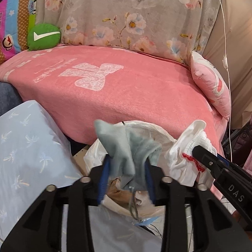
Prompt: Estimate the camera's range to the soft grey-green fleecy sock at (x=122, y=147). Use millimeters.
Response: ~110 millimeters

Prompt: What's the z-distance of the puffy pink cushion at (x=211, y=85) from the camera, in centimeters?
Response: ~45.5 centimeters

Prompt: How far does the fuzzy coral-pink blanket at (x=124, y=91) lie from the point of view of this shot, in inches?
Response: ~15.5 inches

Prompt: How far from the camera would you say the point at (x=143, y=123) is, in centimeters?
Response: ~33.4 centimeters

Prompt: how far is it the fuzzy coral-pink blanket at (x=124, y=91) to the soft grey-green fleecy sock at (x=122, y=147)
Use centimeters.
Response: ~31.5 centimeters

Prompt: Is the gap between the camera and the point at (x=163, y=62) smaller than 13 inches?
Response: no

